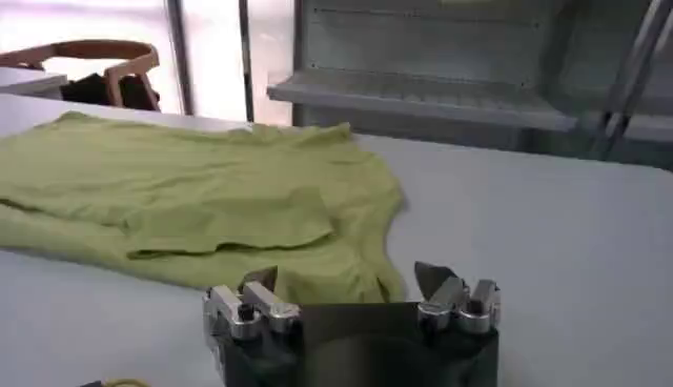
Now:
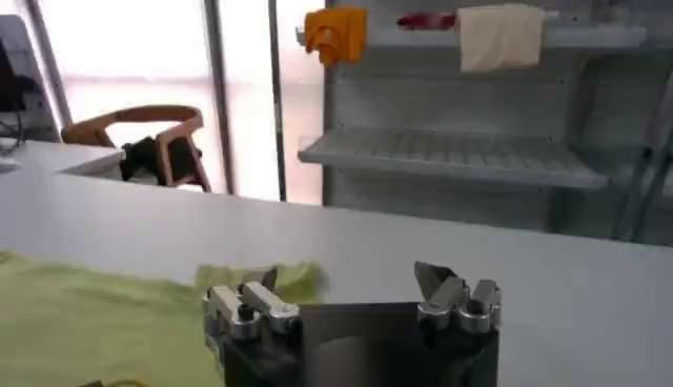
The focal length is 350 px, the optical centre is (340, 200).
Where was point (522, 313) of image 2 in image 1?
[511, 216]
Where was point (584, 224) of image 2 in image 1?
hidden
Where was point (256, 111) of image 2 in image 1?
[218, 51]
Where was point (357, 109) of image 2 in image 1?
[328, 48]
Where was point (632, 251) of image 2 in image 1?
[609, 169]
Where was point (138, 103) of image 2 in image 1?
[80, 36]
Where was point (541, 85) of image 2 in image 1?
[517, 28]
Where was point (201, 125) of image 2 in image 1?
[156, 63]
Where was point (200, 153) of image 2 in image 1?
[156, 94]
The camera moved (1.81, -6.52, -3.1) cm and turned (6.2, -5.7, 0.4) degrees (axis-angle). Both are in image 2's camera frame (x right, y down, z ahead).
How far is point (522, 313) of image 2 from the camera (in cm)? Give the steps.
Match in image 1: (511, 216)
Lens distortion: small
With the camera's turn undone = (511, 216) rotated by (-6.2, 5.7, -0.4) degrees = (559, 255)
Shift in y = 255 - 313 = -58 px
Pixels from centre = 255 - 200 = 55 px
Depth = (focal length * move down - pixels from centre * move ahead) / shift = (350 * (-6.52) - 55 * (-3.1)) / (-58) = (-2282 - (-170.5)) / (-58) = -2111.5 / (-58) = 36.4 cm
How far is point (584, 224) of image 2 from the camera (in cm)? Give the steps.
Match in image 1: hidden, so can't triangulate
Depth by eye: about 125.3 cm
